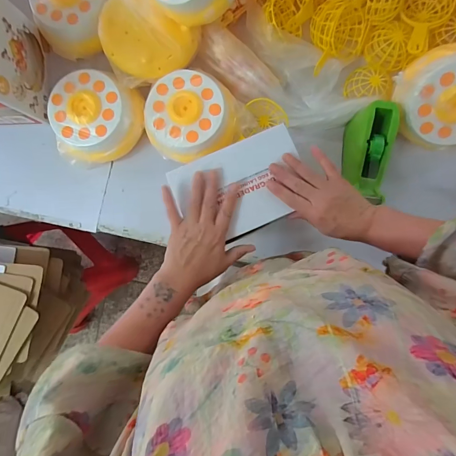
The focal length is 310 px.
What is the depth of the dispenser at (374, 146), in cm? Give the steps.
Edges: (390, 101), (369, 201)
True size: about 20.2 cm
Size in the image = sqrt((390 - 369)^2 + (201 - 101)^2) = 102 px
Depth = focal length * true size / size in the image = 310 * 20.2 / 102 = 61.4 cm
